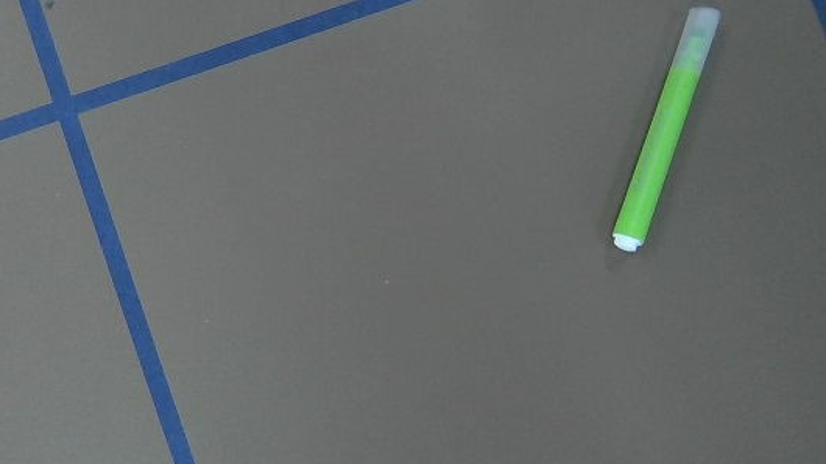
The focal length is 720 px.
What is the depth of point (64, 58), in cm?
38.1
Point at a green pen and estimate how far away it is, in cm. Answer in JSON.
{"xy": [664, 130], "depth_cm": 37.4}
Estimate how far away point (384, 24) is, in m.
0.386
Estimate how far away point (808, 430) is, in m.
0.382
